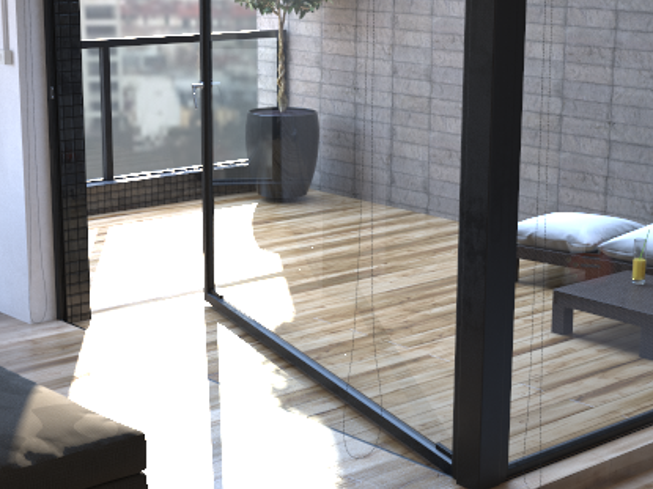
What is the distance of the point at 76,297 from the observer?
6.33 meters

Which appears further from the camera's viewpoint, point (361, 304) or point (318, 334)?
point (318, 334)

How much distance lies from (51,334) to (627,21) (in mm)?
2875

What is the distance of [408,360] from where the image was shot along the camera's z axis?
188 inches

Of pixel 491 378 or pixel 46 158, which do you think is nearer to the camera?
pixel 491 378

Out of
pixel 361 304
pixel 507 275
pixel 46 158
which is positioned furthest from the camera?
pixel 46 158

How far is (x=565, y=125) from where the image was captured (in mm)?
4400

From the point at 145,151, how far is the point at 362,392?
4.19 meters

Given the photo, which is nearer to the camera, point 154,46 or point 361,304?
point 361,304

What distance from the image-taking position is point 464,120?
422cm

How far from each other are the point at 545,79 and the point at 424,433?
4.18ft

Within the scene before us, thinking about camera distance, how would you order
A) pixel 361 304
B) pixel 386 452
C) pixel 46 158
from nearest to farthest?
pixel 386 452 → pixel 361 304 → pixel 46 158

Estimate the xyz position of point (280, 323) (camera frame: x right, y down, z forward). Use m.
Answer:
(-0.19, 0.33, 5.84)

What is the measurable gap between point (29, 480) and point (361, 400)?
5.62 ft

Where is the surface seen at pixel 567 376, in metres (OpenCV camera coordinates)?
(0.80, 0.44, 4.64)

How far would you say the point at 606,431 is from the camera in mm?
4821

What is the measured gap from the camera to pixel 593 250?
461cm

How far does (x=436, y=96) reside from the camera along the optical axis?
4441mm

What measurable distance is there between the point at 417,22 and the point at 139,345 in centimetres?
219

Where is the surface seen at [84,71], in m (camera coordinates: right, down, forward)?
(-1.48, -1.06, 8.58)

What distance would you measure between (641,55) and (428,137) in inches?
30.1

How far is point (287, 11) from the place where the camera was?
5485 mm

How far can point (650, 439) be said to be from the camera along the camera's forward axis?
483cm
